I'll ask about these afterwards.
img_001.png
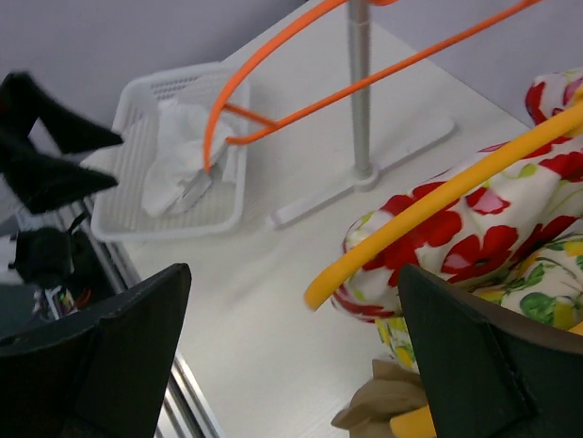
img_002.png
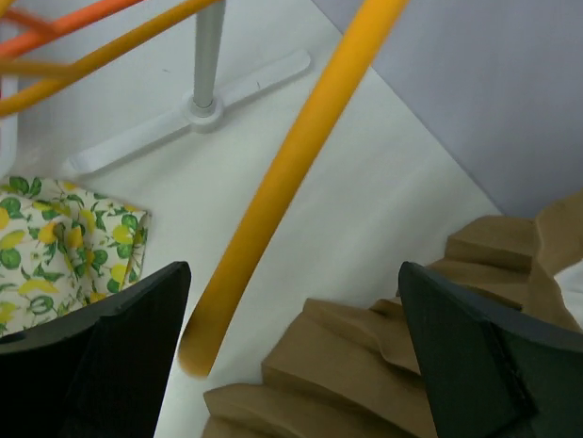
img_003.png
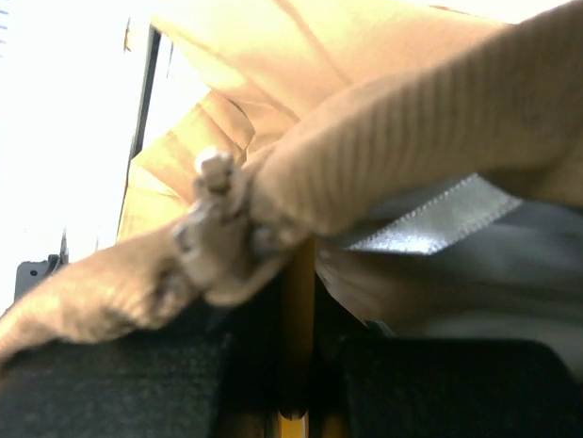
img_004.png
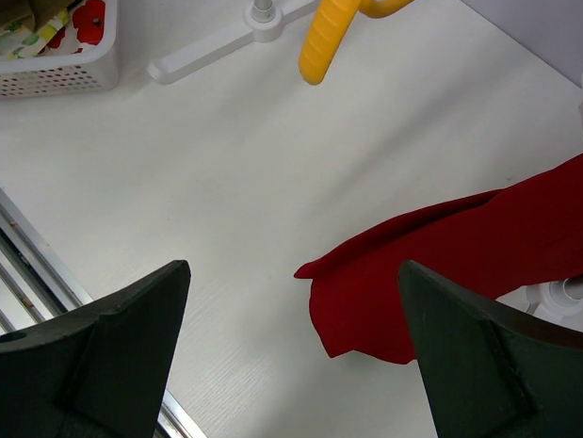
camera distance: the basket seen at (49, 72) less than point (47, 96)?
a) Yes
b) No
a)
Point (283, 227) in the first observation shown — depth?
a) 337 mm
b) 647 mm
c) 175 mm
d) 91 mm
b)
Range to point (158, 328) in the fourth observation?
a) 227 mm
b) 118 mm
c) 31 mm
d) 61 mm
b)
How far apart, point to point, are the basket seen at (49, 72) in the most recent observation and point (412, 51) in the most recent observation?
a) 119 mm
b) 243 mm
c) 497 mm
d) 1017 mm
c)
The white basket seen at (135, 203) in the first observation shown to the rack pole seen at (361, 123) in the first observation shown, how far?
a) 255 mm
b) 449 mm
b)
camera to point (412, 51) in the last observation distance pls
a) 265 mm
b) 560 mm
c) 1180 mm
b)
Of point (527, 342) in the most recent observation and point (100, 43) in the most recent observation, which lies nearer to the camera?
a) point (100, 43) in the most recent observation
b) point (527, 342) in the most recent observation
b)
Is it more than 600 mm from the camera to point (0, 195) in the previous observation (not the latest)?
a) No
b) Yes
a)
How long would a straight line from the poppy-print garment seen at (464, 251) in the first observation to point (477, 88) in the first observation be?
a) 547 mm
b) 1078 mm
a)
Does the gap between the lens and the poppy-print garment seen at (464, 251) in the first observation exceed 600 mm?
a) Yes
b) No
b)
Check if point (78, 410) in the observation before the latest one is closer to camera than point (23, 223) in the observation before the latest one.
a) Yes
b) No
a)
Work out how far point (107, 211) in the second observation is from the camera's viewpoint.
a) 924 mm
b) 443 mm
b)
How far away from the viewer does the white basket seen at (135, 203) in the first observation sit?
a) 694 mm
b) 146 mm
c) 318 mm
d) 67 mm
a)
